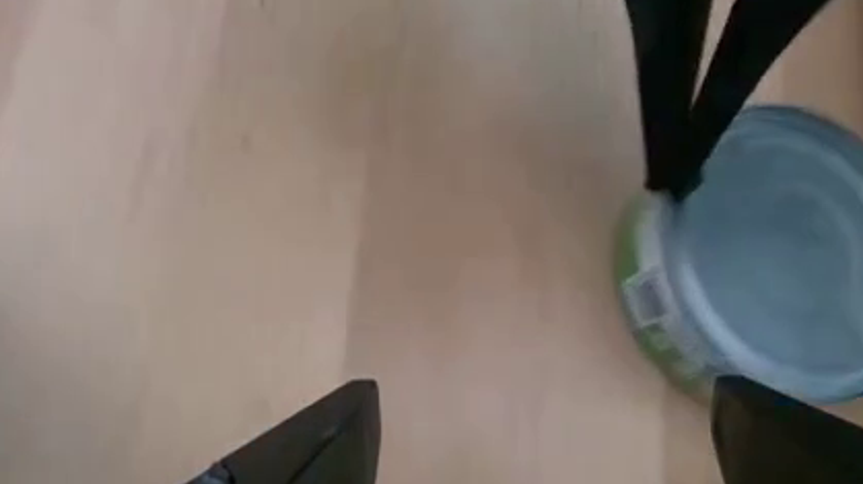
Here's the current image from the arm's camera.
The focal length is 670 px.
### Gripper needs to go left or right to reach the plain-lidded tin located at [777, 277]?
right

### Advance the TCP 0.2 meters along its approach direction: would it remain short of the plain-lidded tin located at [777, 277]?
no

